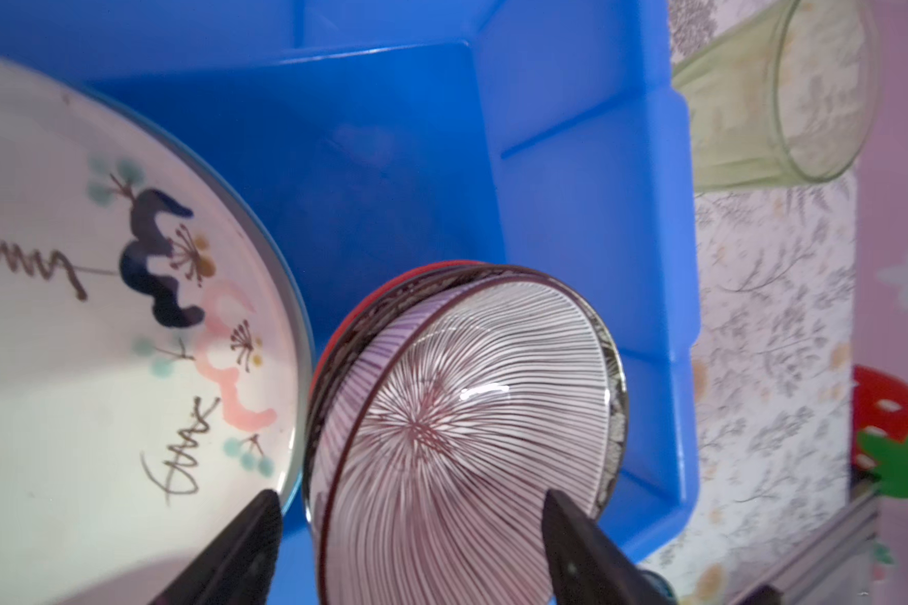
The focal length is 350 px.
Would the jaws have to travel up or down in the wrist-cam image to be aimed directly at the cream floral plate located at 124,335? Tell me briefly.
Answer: Up, in the camera frame.
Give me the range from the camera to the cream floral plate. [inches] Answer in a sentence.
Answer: That's 5.0 inches.
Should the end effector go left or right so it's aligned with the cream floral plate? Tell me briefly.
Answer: Left.
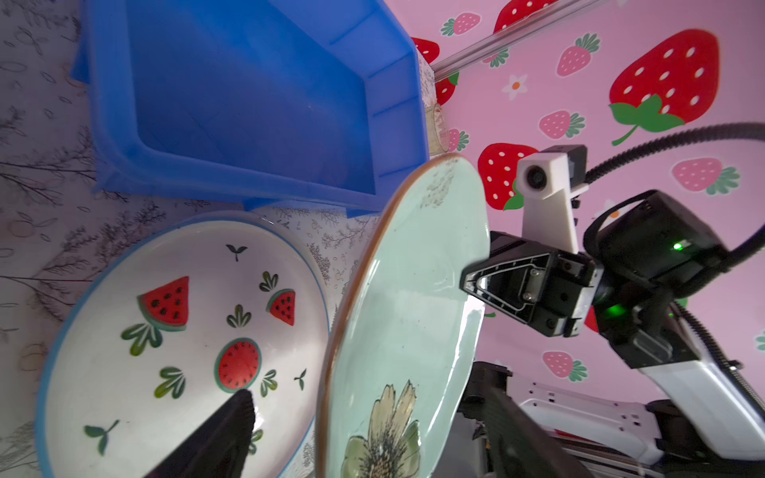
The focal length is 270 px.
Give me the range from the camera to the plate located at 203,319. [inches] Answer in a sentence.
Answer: That's 8.0 inches.
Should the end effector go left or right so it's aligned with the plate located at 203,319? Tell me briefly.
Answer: Left.
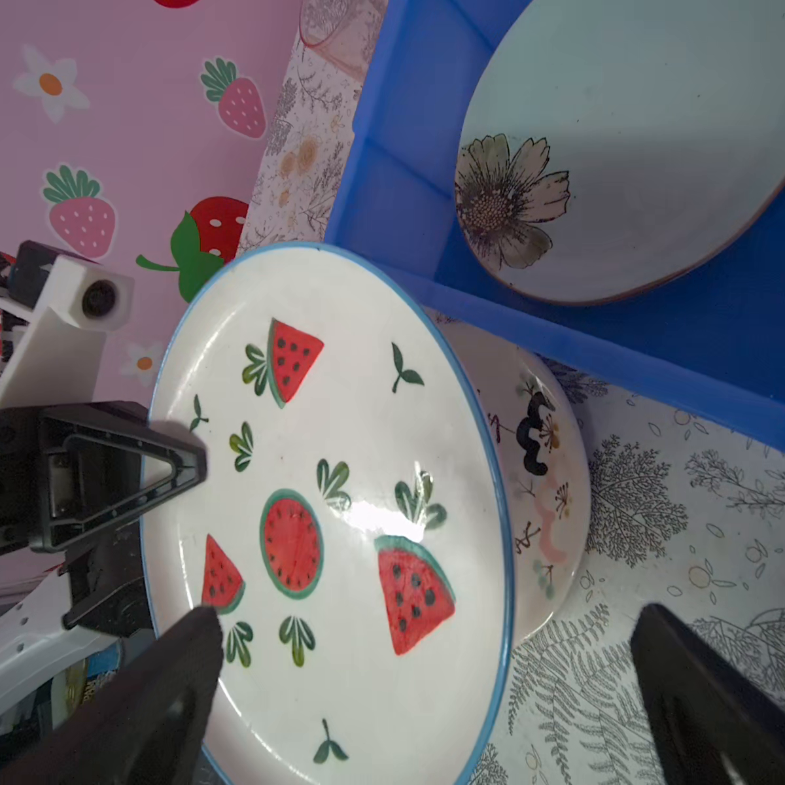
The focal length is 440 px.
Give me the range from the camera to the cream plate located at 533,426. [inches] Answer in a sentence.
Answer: That's 10.6 inches.
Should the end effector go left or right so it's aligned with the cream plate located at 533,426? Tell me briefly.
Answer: Right.
